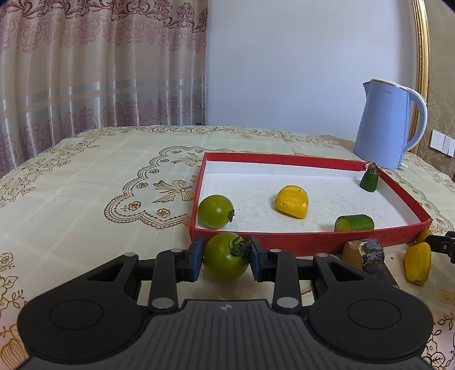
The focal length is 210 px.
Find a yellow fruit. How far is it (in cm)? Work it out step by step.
Location: (291, 201)
Edges: (277, 194), (308, 206)
Size in pixels = sqrt((308 - 277)^2 + (206 - 194)^2) = 33 px
Physical size ≈ 4.0 cm
Depth = focal length * physical size / size in pixels = 210 * 4.0 / 33 = 25.5 cm
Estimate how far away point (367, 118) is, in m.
0.456
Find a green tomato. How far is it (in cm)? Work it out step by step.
Location: (215, 210)
Edges: (207, 196), (222, 226)
Size in pixels = sqrt((222 - 207)^2 + (226 - 196)^2) = 34 px
Physical size ≈ 3.3 cm
Depth = focal length * physical size / size in pixels = 210 * 3.3 / 34 = 20.4 cm
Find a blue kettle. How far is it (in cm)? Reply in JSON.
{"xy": [383, 135], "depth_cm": 42.8}
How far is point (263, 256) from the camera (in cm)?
10.4
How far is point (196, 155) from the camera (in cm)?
42.0
